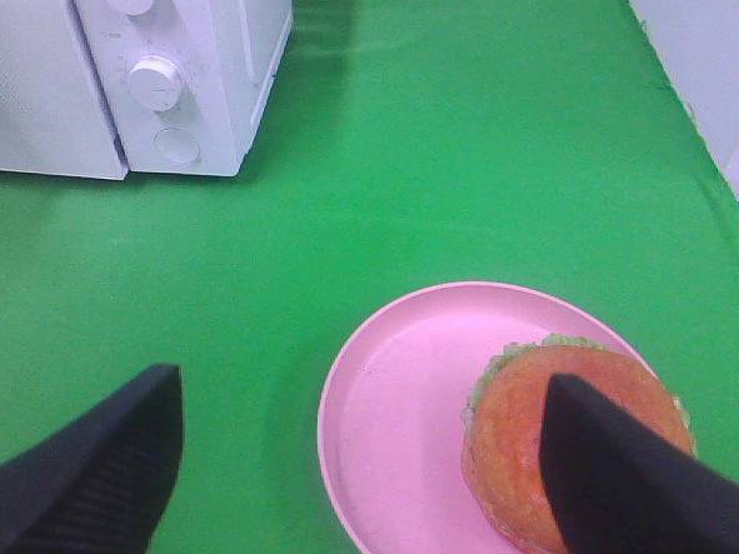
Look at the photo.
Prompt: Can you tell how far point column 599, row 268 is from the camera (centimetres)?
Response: The depth is 46.6 centimetres.

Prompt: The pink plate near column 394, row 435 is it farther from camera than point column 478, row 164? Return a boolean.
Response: false

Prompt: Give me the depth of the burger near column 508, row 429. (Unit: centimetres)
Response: Its depth is about 28.4 centimetres.

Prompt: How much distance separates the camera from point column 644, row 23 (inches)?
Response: Roughly 27.9 inches.

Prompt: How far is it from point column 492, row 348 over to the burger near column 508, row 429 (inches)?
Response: Around 4.8 inches, point to point.

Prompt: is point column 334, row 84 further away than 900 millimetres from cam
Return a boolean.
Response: false

